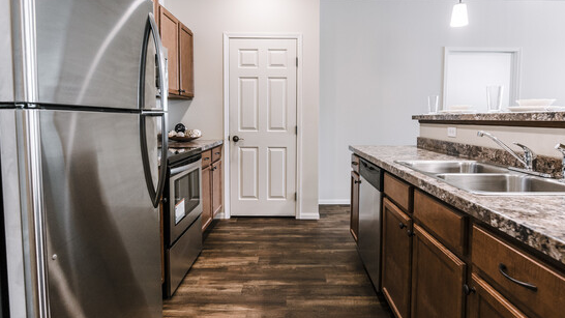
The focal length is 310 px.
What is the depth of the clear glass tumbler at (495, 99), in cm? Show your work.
Edge pixels: (494, 84), (494, 111)
Physical span ≈ 17.1 cm
Span in pixels = 111 - 84 = 27 px
Depth = focal length × physical span / span in pixels = 310 × 17.1 / 27 = 196.3 cm
